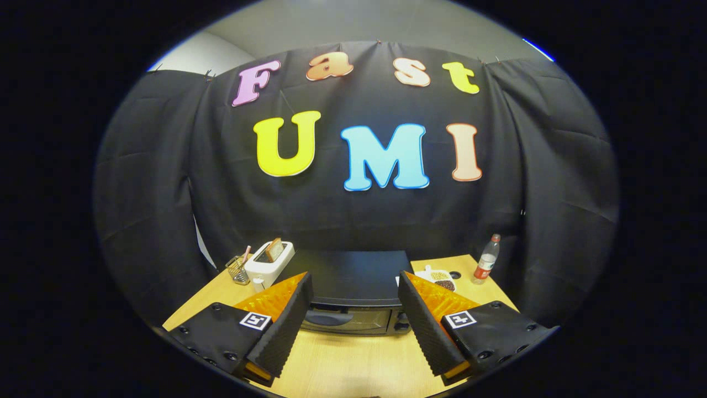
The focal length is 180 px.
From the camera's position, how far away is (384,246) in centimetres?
76.9

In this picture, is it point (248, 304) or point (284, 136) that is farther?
point (284, 136)

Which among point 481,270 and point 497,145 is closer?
point 481,270

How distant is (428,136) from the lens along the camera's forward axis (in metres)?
0.688

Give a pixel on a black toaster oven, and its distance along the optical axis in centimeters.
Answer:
(353, 287), 33.0 centimeters

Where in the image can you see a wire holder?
(238, 269)

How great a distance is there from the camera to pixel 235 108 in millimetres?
636

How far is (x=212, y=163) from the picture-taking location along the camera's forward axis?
674 mm

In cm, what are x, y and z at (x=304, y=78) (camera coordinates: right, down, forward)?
(-26.4, -69.3, 63.1)

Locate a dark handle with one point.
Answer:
(326, 318)

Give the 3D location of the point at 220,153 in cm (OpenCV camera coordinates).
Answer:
(-70.6, -28.6, 66.9)

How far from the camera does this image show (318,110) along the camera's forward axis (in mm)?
664

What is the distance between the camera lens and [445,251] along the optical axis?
0.778 meters

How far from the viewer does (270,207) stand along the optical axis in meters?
0.723

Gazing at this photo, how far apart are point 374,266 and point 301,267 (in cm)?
18.5

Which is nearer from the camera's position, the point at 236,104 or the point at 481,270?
the point at 481,270

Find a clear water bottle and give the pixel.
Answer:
(485, 260)

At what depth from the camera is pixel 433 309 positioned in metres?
0.077

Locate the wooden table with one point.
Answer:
(353, 365)

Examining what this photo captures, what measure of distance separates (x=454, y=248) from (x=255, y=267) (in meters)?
0.861

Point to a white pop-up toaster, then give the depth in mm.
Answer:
(269, 264), 430 mm

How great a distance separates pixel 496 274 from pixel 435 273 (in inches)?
20.64

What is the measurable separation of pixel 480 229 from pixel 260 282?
96.7 centimetres
